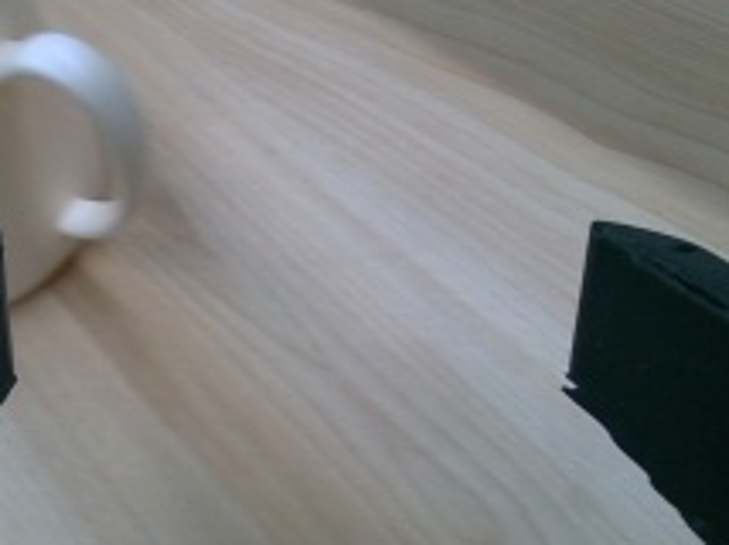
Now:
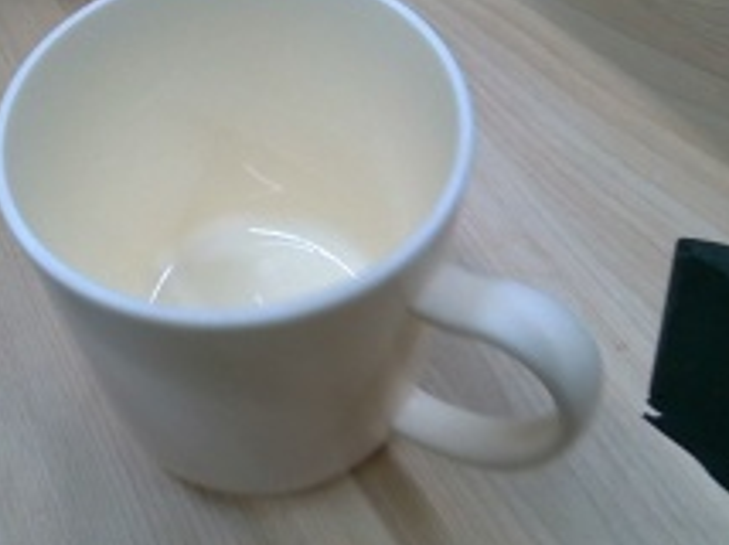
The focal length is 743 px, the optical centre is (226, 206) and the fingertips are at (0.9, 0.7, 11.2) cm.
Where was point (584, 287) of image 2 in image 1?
[244, 119]
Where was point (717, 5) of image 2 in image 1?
out of view
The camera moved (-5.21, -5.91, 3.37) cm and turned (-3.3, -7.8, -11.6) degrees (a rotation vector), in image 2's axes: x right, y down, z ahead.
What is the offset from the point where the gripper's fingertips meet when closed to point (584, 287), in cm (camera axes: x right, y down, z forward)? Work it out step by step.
Same point in image 1: (244, 119)
Lens distortion: small
With the camera's turn undone = (244, 119) rotated by (3.3, 7.8, 11.6) degrees = (368, 90)
Parallax in x = 368 - 584 = -216 px
Pixels from centre = 368 - 226 = 142 px
Depth = (focal length · move right - pixels from centre · move ahead) / parallax = (743 · (-5.21) - 142 · 3.37) / (-216) = (-3871.03 - 478.54) / (-216) = -4349.57 / (-216) = 20.1 cm
Right of the camera = (x - centre x) · depth / focal length = (584 - 226) · 20.1 / 743 = 9.7 cm
Down from the camera = (y - centre y) · depth / focal length = (287 - 206) · 20.1 / 743 = 2.2 cm
Offset = (right, down, depth) - fingertips = (9.7, 2.2, 20.1) - (0.9, 0.7, 11.2) = (8.8, 1.5, 8.9) cm
Between the fingers? no
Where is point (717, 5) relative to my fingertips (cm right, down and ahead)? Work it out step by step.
Same point in image 1: out of view, so can't triangulate
Depth ≈ 25.5 cm
Right of the camera ≈ 17.0 cm
Down from the camera ≈ -7.0 cm
Offset = (right, down, depth) - fingertips = (17.0, -7.0, 25.5) - (0.9, 0.7, 11.2) = (16.1, -7.7, 14.3) cm
Between the fingers? no
